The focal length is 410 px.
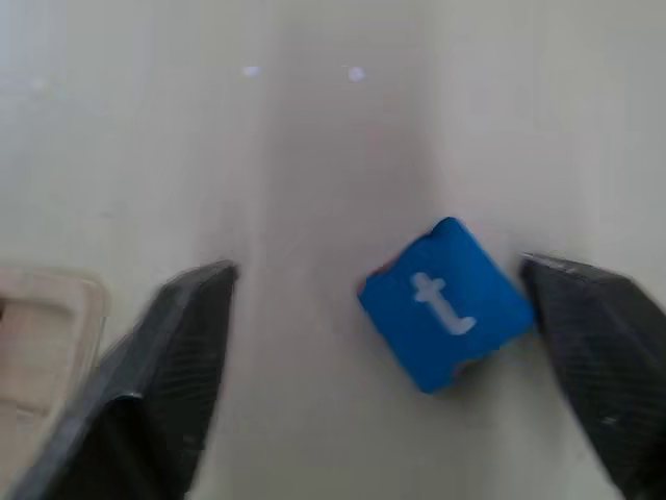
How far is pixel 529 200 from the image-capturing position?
10.9 centimetres

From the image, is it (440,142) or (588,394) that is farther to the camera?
(440,142)

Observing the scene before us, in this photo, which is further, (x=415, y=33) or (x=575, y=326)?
(x=415, y=33)

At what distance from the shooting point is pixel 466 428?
9.6cm

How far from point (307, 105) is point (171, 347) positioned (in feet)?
0.28

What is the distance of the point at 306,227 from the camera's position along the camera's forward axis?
4.58 inches

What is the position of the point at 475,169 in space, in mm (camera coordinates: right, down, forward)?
(41, -22, 113)

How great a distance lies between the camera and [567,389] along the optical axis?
80mm

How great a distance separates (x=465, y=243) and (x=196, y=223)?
0.252 ft

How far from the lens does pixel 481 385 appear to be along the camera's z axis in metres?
0.10

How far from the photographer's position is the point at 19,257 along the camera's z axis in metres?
0.13

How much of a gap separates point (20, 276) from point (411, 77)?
0.13 metres

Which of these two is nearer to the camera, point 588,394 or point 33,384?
point 588,394

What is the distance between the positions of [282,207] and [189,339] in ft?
0.19

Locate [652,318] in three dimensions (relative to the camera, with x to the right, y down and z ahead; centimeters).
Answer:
(5.3, 1.1, 6.6)

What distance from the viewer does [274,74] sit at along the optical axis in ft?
0.42

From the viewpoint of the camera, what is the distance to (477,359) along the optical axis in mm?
91

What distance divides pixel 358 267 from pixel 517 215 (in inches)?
1.76

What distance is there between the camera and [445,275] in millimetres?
96

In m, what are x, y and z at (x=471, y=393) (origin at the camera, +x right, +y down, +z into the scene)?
(0.035, 0.035, 0.099)
